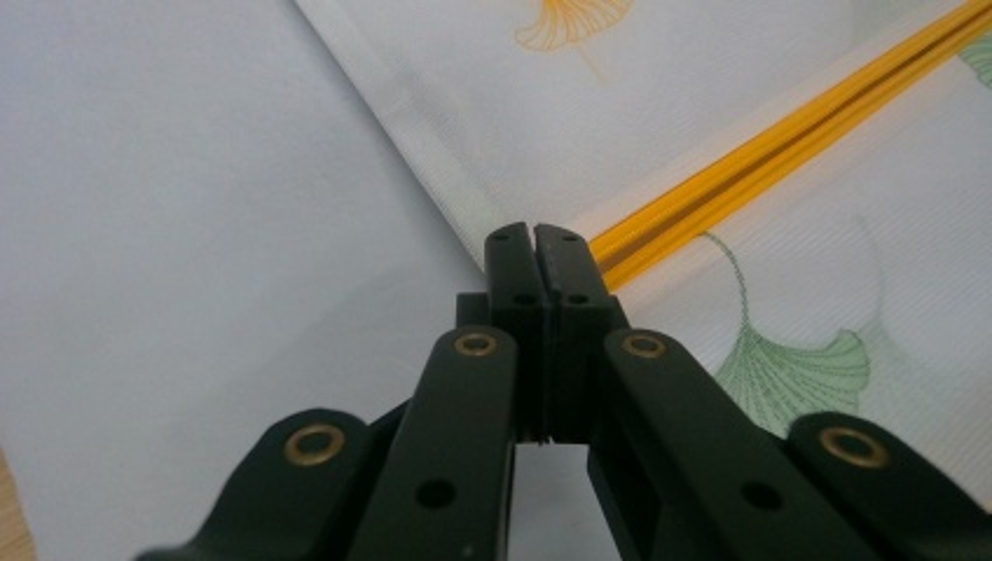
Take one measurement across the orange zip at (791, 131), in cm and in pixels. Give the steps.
Physical size ≈ 1.5 cm
Endpoints: (782, 117), (808, 158)
Apparent size = sqrt((808 - 782)^2 + (158 - 117)^2) = 49 px
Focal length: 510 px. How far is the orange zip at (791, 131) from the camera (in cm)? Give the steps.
Depth = focal length * physical size / apparent size = 510 * 1.5 / 49 = 15.6 cm
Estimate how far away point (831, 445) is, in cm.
5.9
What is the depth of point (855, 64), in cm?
16.5
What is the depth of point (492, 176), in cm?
14.2
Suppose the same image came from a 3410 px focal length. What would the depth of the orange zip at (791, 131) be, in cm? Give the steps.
Depth = focal length * physical size / apparent size = 3410 * 1.5 / 49 = 104.4 cm
